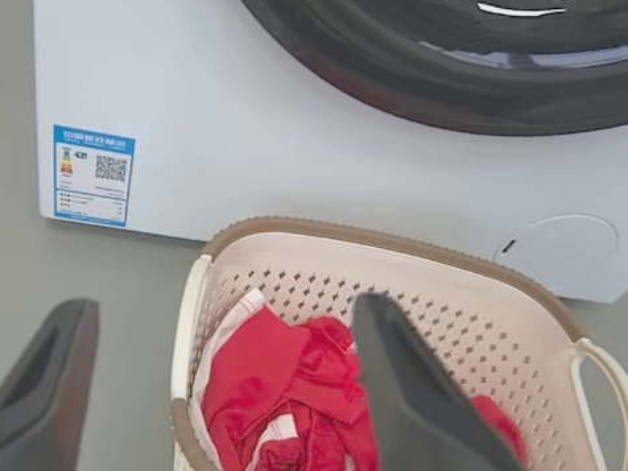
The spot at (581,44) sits 17.7in from the camera.
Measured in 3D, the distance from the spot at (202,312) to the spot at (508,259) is 12.3in.
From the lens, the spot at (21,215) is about 22.7in away.
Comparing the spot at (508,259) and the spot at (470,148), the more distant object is the spot at (508,259).
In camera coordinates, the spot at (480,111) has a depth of 18.3in.
